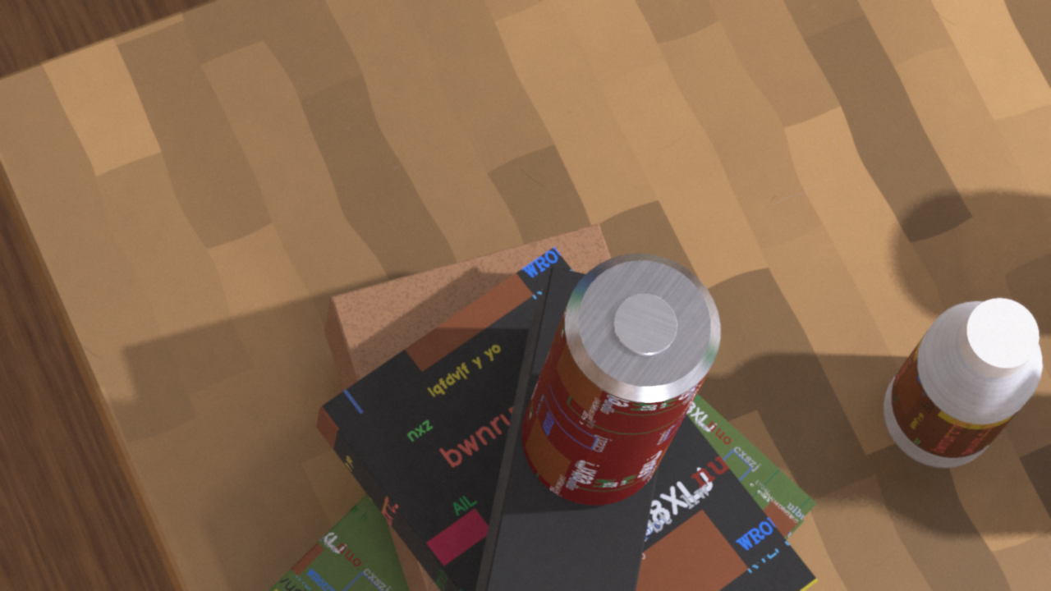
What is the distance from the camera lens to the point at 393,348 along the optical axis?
1.298 meters

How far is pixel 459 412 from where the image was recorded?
1264 mm

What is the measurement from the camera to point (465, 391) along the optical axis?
49.88 inches

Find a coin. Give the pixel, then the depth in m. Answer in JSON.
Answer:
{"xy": [644, 324], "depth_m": 1.061}

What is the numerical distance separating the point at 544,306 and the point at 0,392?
993mm

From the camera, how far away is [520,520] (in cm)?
117.5

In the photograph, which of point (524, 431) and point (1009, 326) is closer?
point (524, 431)

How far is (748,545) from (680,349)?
0.712 ft

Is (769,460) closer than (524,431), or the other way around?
(524,431)

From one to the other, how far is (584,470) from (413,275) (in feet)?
0.649

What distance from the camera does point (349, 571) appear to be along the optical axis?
1310 millimetres

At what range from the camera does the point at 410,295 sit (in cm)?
130.6

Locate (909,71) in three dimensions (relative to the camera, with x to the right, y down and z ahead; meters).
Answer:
(0.175, -0.103, 1.449)

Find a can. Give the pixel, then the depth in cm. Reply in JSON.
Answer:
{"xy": [613, 391], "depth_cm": 105.7}

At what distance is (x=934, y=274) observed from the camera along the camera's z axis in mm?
1416

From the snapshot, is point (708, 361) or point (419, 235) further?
point (419, 235)

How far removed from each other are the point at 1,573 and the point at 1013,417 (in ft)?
2.943

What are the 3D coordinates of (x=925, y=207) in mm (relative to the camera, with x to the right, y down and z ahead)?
(180, -40, 1427)

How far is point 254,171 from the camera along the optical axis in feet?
4.578
